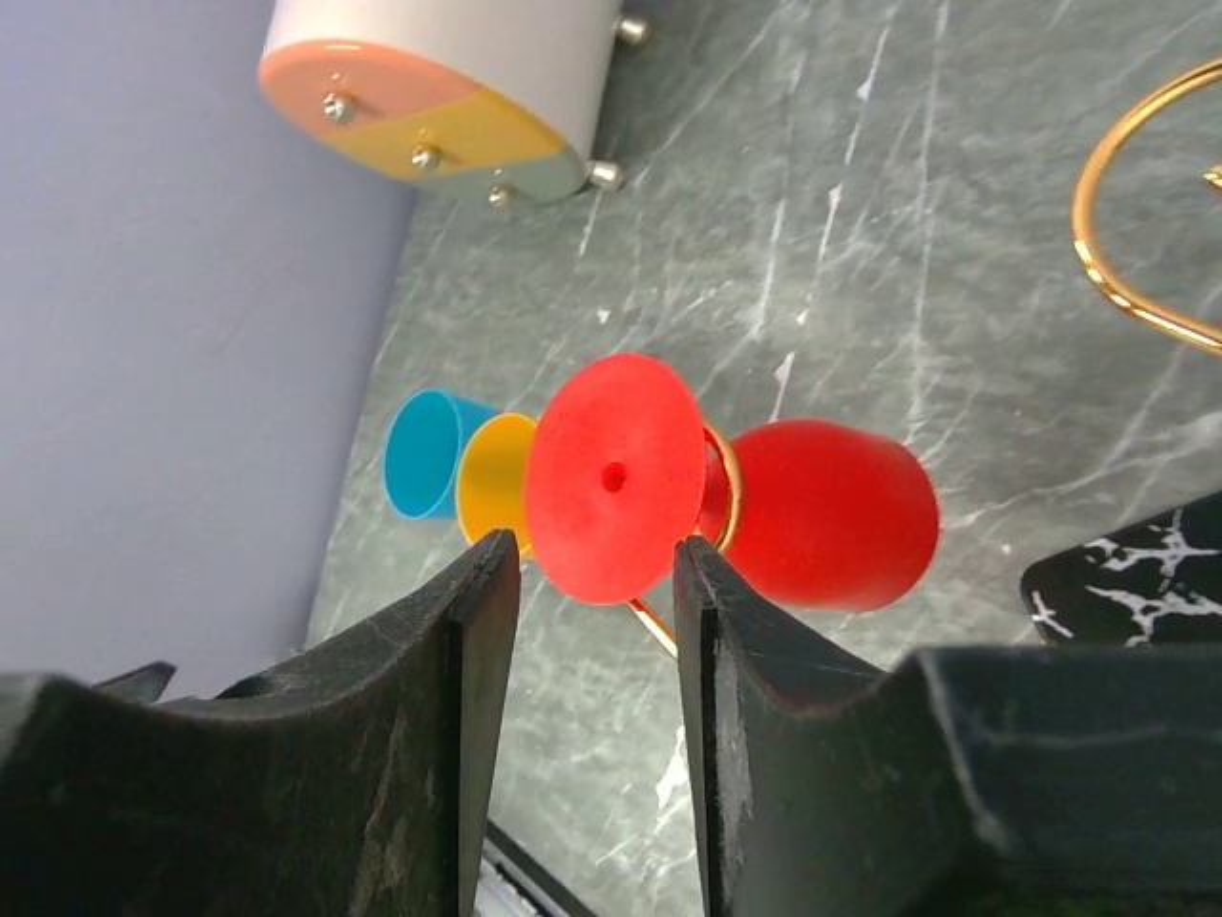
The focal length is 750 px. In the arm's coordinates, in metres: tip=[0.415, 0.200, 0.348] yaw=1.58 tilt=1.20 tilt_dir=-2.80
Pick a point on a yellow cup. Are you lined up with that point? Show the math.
Yellow cup: pixel (489, 501)
Going straight down, the gripper lands at: (1022, 575)
Error right in the picture ≈ -0.260 m
Error up in the picture ≈ 0.046 m
Picture right, in the arm's axes = (cos(yaw), sin(yaw)) = (cos(1.58), sin(1.58)) = (-0.009, 1.000)
Picture up, in the arm's axes = (-sin(yaw), cos(yaw)) = (-1.000, -0.009)
Move = error right × picture right + error up × picture up = -0.260 × (-0.009, 1.000) + 0.046 × (-1.000, -0.009) = (-0.044, -0.260) m
New position = tip + move = (0.415, 0.200) + (-0.044, -0.260) = (0.371, -0.060) m
Length of the move = √((-0.044)² + (-0.260)²) = 0.264 m
Lined up (within 0.02 m)? 0.264 ≥ 0.02, so no
